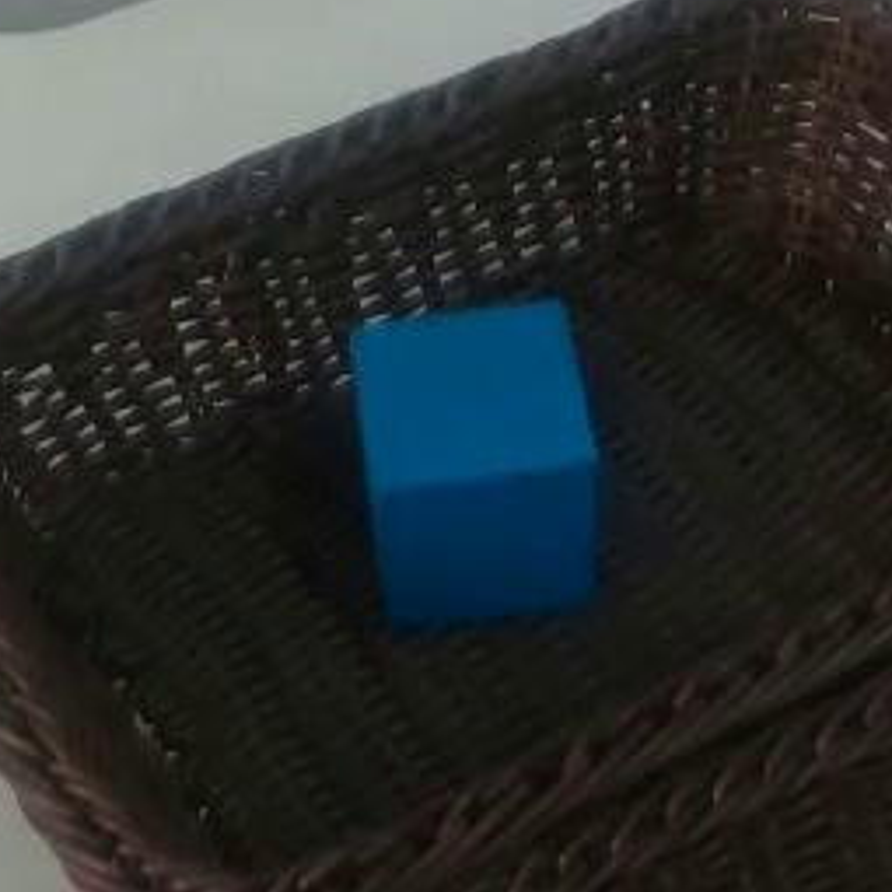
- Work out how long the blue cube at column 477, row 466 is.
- 2.8 inches.
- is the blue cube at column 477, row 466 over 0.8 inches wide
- Yes.
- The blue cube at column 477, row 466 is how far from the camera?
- 18.1 inches.
